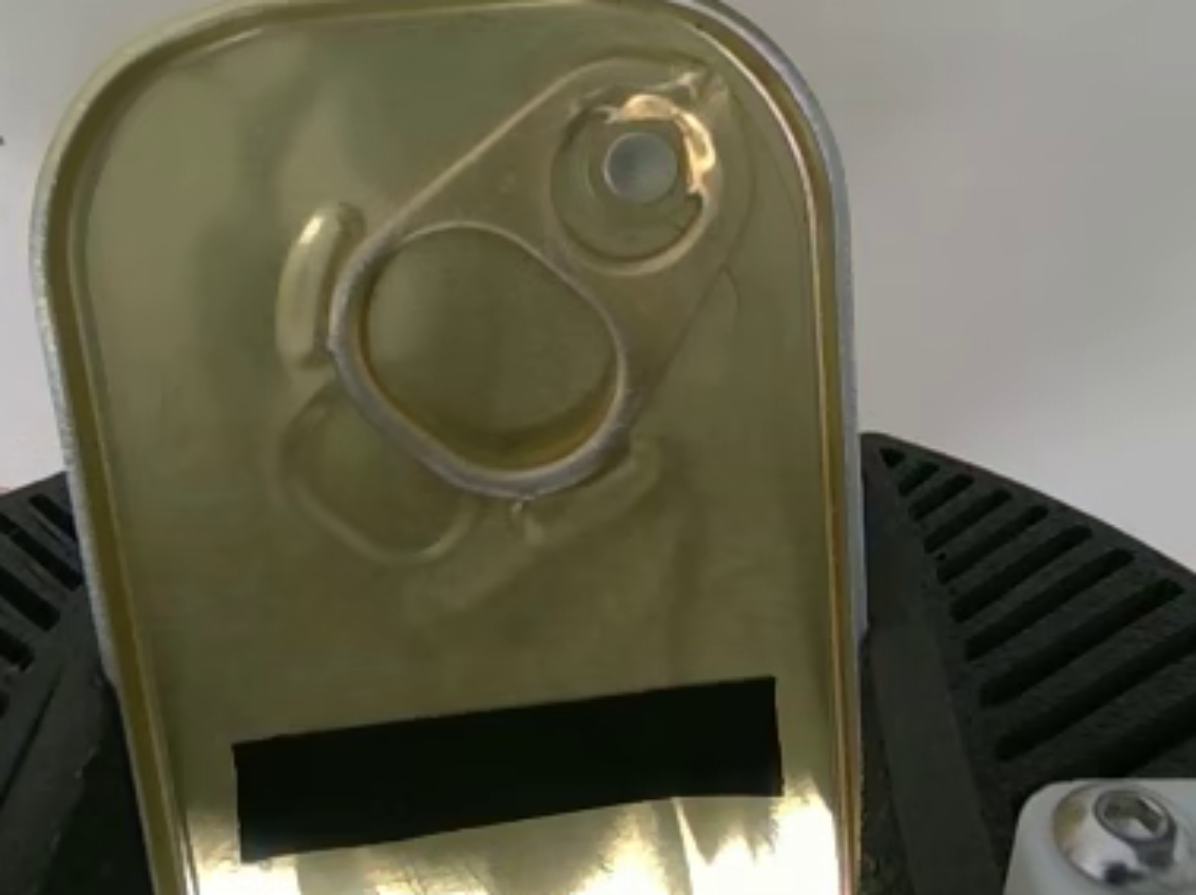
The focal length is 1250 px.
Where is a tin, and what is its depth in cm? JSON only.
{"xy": [460, 577], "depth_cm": 8.7}
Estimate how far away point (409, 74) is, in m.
0.081
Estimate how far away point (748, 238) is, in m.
0.086
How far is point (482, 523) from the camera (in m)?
0.086
